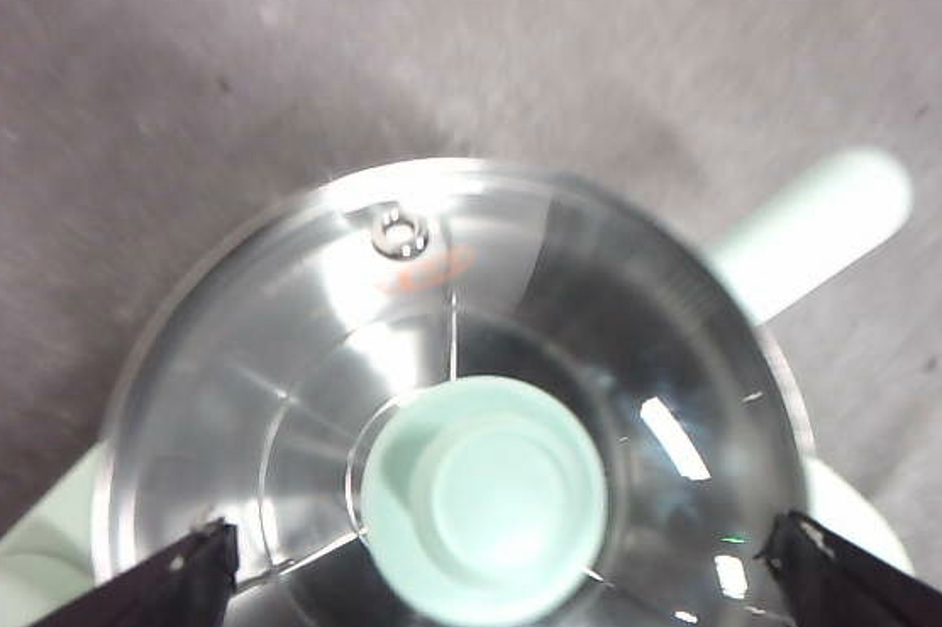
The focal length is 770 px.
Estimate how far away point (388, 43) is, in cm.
34.2
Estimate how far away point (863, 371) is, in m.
0.350
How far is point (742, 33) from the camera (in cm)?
37.0
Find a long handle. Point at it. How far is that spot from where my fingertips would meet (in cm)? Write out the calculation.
Where the fingertips would meet: at (513, 539), depth ≈ 12.3 cm
Long handle: at (851, 202), depth ≈ 22.9 cm
Forward = object depth - fingertip depth = 22.9 - 12.3 = 10.6 cm
Right of the fingertips ≈ 10.1 cm
Down from the fingertips ≈ -7.5 cm
Straight-line distance = √(forward² + right² + down²) = √(10.6² + 10.1² + (-7.5)²) = 16.5 cm
